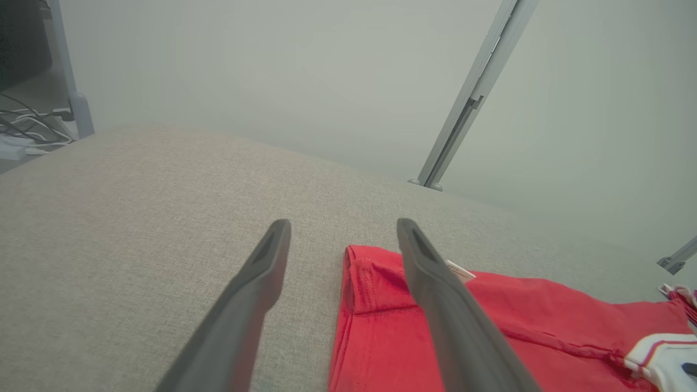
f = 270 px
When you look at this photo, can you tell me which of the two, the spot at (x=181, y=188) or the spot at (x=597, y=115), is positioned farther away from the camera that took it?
spot at (x=597, y=115)
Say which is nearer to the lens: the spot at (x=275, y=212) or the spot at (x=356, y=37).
spot at (x=275, y=212)
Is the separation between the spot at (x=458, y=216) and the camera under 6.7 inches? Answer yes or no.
no
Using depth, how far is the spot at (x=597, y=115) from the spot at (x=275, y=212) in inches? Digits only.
33.9
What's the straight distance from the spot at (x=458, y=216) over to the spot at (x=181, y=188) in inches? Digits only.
14.1
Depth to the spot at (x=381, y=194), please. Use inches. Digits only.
15.1
